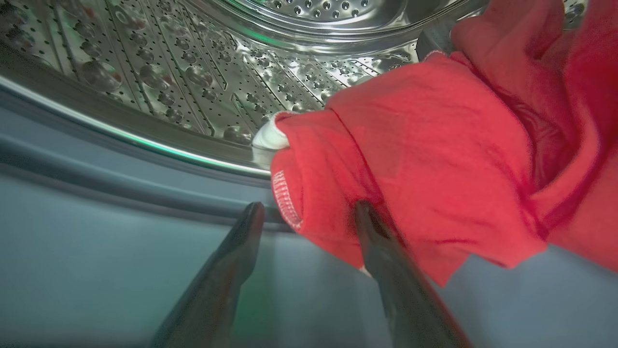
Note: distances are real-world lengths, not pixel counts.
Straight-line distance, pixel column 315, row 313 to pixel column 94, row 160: 125 mm.
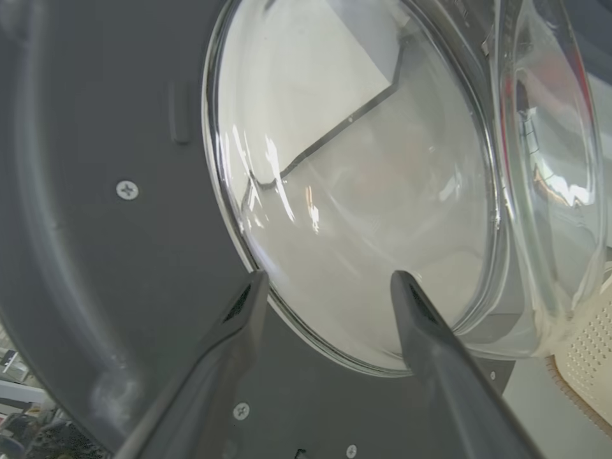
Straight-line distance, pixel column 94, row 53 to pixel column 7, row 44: 24 mm.
